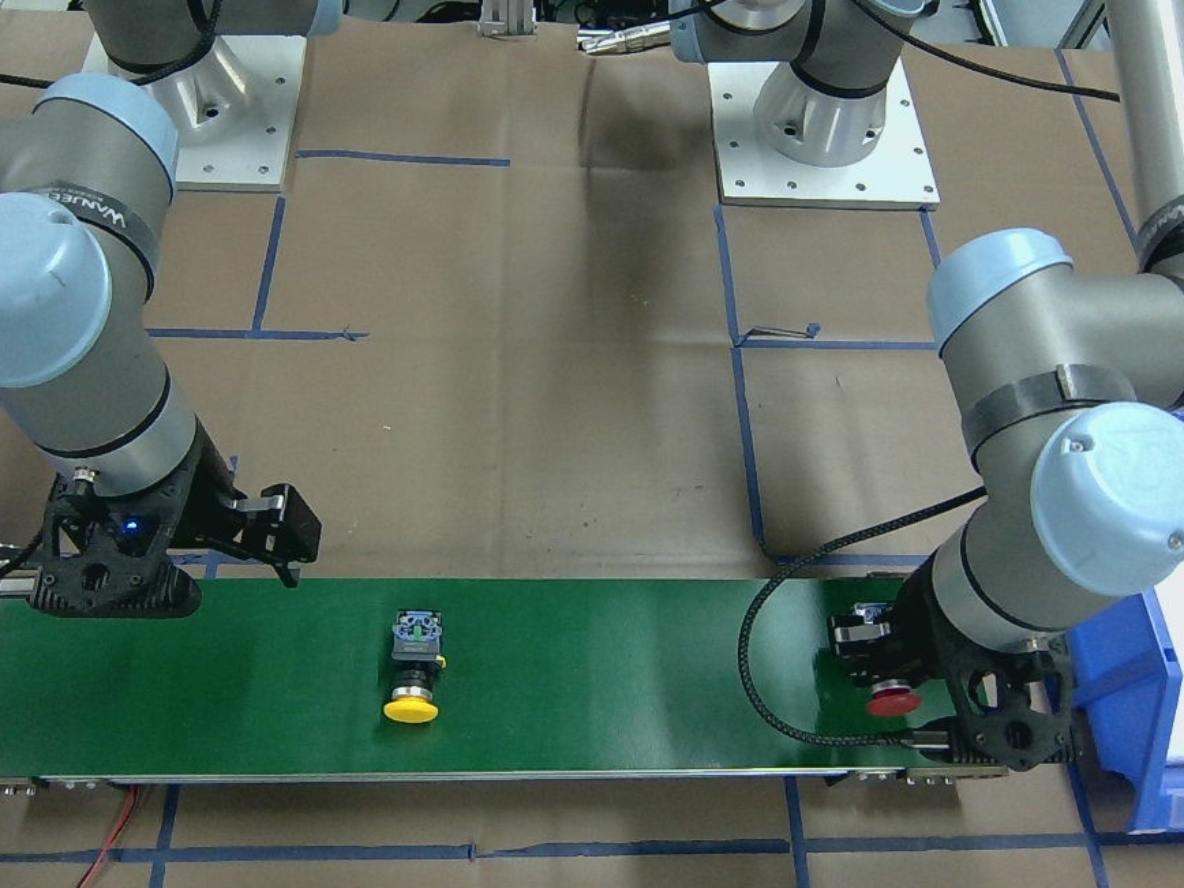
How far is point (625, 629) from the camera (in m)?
0.76
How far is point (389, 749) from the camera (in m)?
0.70
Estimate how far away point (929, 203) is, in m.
1.09
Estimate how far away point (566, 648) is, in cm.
74.9
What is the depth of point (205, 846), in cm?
72.6
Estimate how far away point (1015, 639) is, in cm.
50.3
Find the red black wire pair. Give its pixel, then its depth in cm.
(132, 794), 73.4 cm
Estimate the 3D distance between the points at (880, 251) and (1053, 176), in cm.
26.3
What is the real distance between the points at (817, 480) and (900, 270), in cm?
28.8
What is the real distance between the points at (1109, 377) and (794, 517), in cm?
44.9
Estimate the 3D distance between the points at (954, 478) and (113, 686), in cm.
75.6
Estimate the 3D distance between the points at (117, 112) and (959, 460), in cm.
78.1
